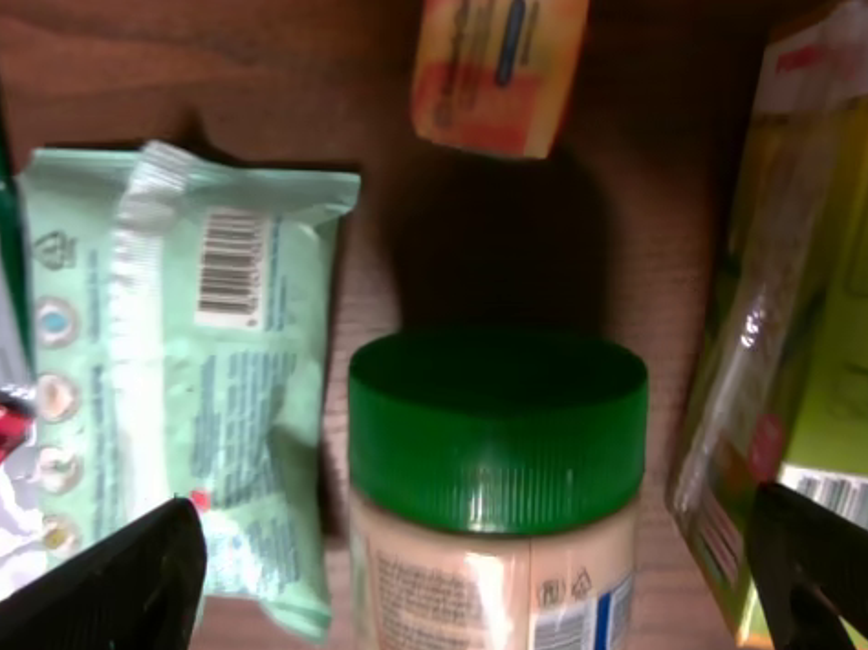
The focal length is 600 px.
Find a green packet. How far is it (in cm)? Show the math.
Location: (184, 244)
Edge pixels: (38, 378), (321, 397)
Size in pixels = √((321 − 38)² + (397 − 378)²) = 284 px
Actual size ≈ 6.9 cm
Distance from the camera = focal length × actual size ÷ size in pixels = 600 × 6.9 ÷ 284 = 14.6 cm
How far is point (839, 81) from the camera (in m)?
0.107
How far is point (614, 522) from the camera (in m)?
0.114
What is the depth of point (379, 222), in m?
0.159
